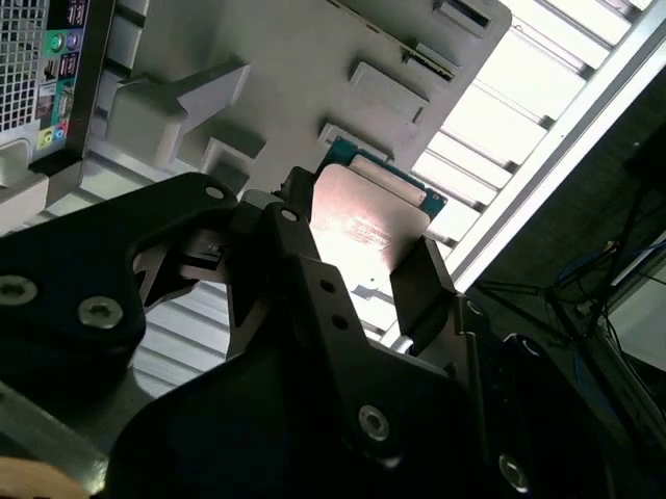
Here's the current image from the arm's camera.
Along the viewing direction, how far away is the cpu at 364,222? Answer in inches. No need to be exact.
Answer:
6 inches
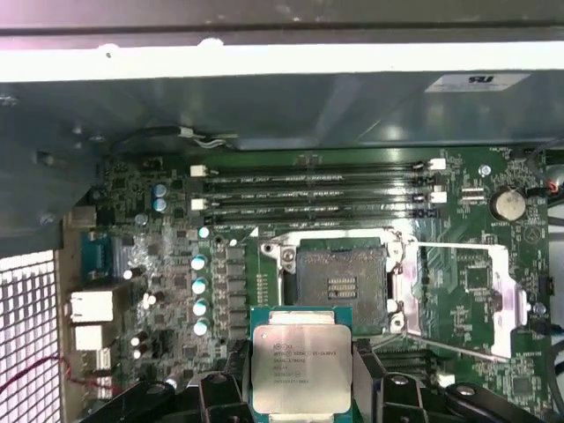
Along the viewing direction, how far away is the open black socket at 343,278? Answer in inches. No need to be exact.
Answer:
9 inches
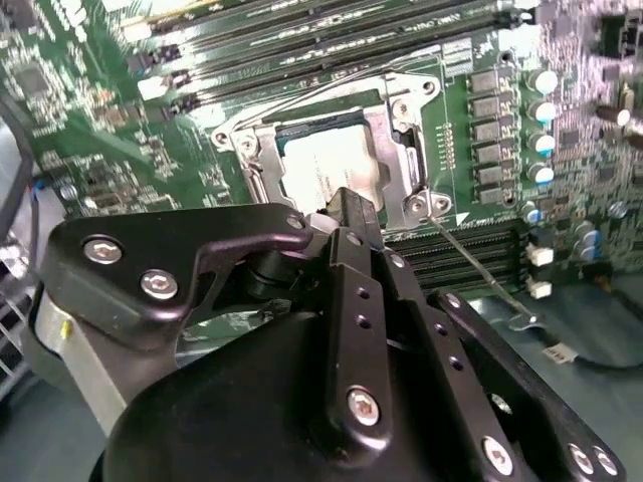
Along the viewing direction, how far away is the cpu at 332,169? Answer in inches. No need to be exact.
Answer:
7 inches
